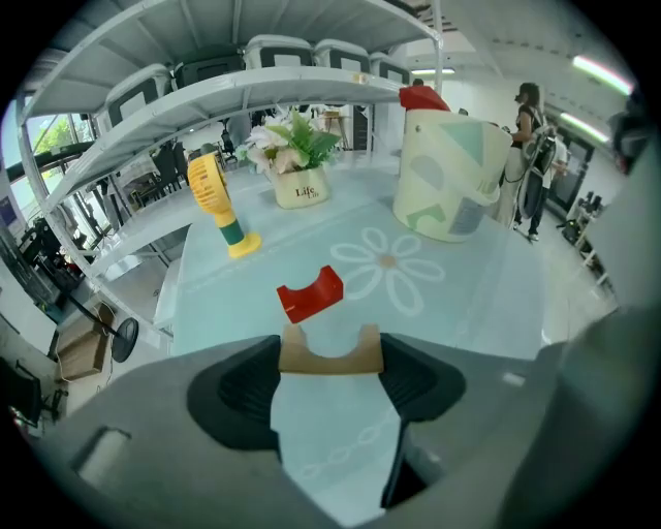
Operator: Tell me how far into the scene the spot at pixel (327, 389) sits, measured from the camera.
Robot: It's 10.7 centimeters away.
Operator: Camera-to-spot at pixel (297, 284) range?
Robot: It's about 18.8 centimeters away.
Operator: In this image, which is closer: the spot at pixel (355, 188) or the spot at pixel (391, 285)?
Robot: The spot at pixel (391, 285) is nearer the lens.
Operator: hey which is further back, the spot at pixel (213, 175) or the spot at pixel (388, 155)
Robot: Probably the spot at pixel (388, 155).
